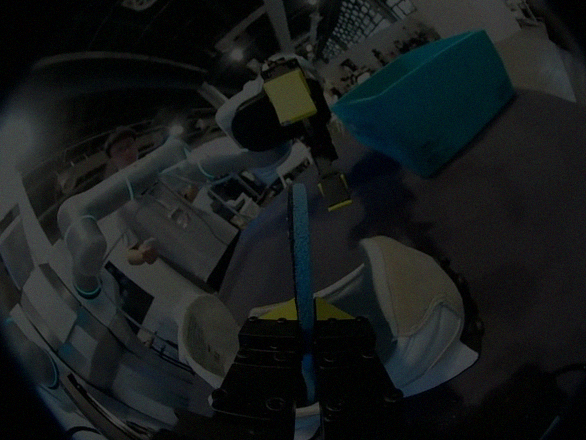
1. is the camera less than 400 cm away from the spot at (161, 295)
Yes
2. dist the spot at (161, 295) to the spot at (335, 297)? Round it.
308 cm
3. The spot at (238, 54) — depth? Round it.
495 cm
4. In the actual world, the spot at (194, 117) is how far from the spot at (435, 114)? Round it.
769 cm
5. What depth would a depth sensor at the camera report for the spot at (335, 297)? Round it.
13 cm
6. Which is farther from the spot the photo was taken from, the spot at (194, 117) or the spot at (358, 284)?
The spot at (194, 117)
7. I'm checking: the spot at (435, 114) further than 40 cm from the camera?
No
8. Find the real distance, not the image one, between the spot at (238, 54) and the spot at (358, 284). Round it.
760 cm
